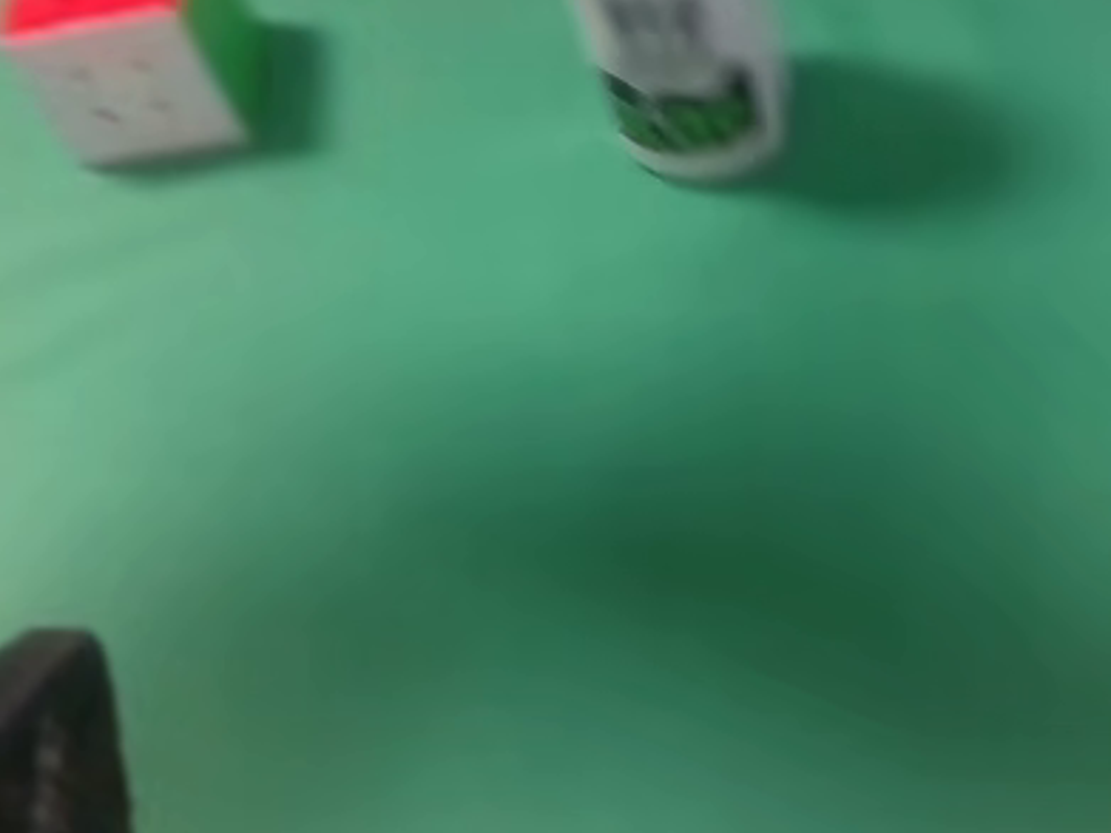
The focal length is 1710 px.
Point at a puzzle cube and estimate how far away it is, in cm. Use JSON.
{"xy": [132, 32], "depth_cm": 49.8}
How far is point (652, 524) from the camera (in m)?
0.429
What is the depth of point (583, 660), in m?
0.409
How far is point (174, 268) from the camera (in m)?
0.513
